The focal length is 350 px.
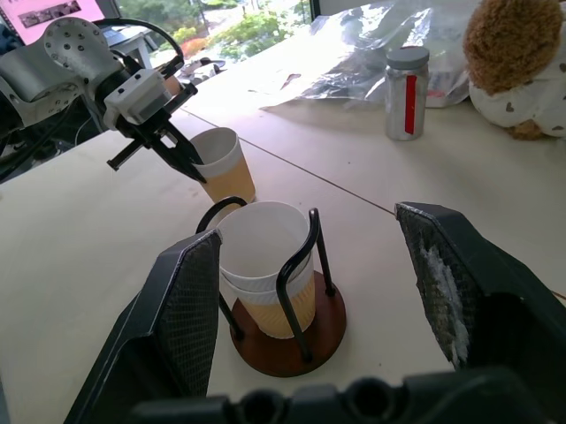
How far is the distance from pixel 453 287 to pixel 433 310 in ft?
0.044

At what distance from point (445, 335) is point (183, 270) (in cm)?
5.8

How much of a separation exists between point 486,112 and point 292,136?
0.258m

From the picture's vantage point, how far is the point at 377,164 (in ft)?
1.437

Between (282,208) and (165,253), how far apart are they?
0.594 feet

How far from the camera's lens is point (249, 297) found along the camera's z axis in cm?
23.5

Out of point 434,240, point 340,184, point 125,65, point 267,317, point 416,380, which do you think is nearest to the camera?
point 416,380

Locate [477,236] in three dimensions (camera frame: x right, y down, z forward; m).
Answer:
(0.040, 0.005, 0.069)

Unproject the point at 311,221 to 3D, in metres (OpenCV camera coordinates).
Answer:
(0.022, 0.007, 0.235)

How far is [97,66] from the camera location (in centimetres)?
31.6

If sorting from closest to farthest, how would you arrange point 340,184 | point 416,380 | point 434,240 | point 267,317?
point 416,380, point 434,240, point 267,317, point 340,184

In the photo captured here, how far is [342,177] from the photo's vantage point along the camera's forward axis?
431 mm

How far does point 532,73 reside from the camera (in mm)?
357

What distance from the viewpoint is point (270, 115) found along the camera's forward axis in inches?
23.45

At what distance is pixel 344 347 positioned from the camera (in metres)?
0.271

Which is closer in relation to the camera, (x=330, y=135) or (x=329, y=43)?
(x=330, y=135)

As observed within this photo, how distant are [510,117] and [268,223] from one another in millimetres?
337

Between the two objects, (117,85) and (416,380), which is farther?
(117,85)

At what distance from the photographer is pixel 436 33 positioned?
1.783 feet

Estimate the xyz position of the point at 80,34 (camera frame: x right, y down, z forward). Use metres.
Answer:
(-0.180, -0.160, 0.313)

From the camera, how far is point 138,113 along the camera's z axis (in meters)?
0.311

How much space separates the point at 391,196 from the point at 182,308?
35.7cm

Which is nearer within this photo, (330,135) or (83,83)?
(83,83)
